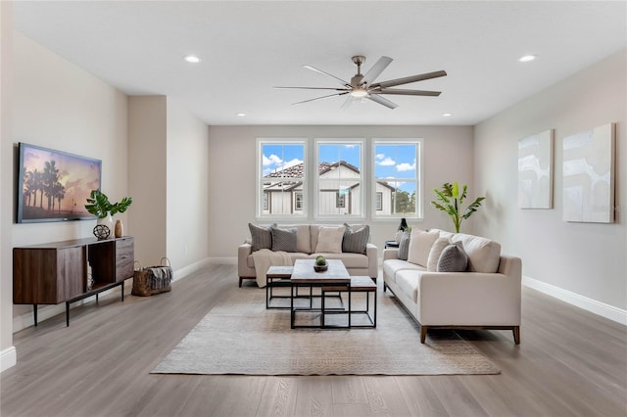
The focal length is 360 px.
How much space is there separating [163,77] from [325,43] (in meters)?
2.34

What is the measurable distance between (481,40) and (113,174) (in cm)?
496

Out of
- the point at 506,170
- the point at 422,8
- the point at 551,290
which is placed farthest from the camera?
the point at 506,170

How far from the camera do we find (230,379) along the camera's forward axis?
246 centimetres

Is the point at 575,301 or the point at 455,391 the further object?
the point at 575,301

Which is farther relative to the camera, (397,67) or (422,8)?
(397,67)

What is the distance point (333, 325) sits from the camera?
3.54m

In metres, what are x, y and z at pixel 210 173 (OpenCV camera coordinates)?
(-2.18, -0.73, 7.60)

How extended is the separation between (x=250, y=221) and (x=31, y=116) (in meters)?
4.38

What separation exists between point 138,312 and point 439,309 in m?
3.19

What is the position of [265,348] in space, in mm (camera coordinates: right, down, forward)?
(-398, 1155, 2963)

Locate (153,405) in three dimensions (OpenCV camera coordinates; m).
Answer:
(-0.94, 1.16, 2.12)

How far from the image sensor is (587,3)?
2914mm

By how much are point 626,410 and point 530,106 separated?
4.55 m

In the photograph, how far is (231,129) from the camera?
7574 mm

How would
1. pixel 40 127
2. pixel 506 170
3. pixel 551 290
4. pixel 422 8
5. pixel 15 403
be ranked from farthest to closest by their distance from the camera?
pixel 506 170 → pixel 551 290 → pixel 40 127 → pixel 422 8 → pixel 15 403

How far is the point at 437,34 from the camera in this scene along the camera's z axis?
137 inches

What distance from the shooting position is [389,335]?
329cm

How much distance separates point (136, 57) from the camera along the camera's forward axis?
407cm

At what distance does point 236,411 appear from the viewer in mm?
2062

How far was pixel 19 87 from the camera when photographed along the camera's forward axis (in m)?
3.49

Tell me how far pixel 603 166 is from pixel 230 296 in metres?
4.64

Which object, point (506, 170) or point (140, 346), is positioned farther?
point (506, 170)
